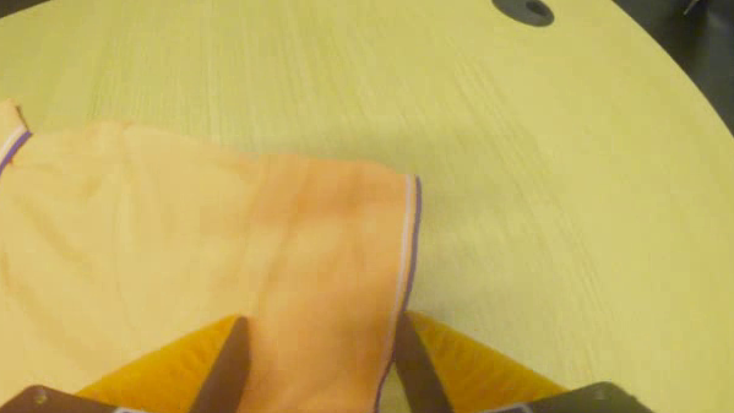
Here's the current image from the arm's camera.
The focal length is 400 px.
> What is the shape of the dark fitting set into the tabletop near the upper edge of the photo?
The dark fitting appears rounded, like an oval.
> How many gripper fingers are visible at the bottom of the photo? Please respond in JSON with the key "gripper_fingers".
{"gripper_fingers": 2}
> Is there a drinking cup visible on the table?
No, there is not.
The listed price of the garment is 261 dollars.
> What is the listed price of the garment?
261 dollars
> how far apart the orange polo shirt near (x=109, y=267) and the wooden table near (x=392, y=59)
199mm
